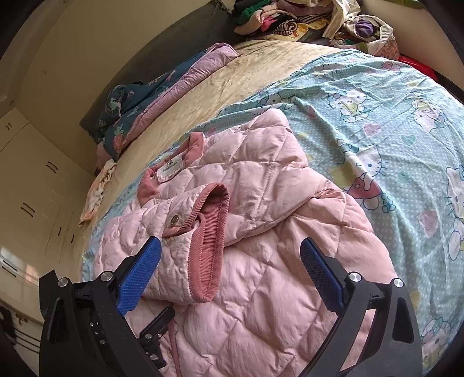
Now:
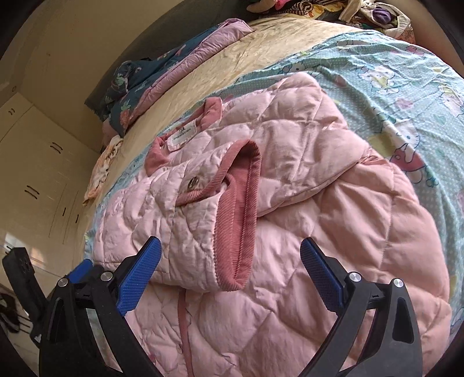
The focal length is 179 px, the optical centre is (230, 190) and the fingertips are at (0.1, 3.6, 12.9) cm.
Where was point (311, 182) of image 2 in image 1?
[267, 218]
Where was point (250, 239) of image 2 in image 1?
[218, 264]
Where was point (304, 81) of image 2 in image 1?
[272, 120]
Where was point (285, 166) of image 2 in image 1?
[248, 204]
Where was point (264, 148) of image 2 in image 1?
[232, 188]
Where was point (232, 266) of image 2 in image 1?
[202, 284]
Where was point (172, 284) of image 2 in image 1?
[162, 299]
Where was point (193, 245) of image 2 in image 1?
[174, 269]
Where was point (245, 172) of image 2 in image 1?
[216, 210]
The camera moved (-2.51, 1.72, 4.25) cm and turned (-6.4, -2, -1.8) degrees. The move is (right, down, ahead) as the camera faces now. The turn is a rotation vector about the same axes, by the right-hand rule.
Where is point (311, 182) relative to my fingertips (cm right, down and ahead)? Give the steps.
Match in image 1: (267, 218)
Lens distortion: too large to triangulate
Depth by eye ≈ 14.7 cm
Right of the camera ≈ 7.1 cm
Down from the camera ≈ -0.7 cm
Offset = (right, down, depth) − fingertips = (7.1, -0.7, 14.7) − (0.1, 3.6, 12.9) = (7.0, -4.3, 1.8) cm
Between the fingers? no
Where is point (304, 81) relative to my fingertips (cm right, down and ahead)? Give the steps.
Match in image 1: (272, 120)
Lens distortion: too large to triangulate
Depth by eye ≈ 20.1 cm
Right of the camera ≈ 10.4 cm
Down from the camera ≈ -15.2 cm
Offset = (right, down, depth) − fingertips = (10.4, -15.2, 20.1) − (0.1, 3.6, 12.9) = (10.3, -18.8, 7.2) cm
Between the fingers? no
